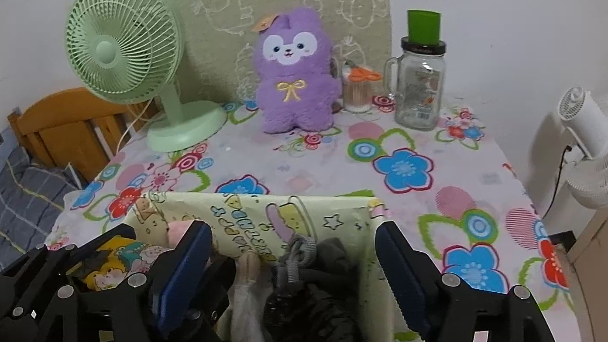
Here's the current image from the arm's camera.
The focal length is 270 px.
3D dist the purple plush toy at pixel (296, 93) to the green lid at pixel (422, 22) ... 22.3 cm
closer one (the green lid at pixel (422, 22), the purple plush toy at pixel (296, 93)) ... The green lid
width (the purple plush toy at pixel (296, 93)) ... 11.9 cm
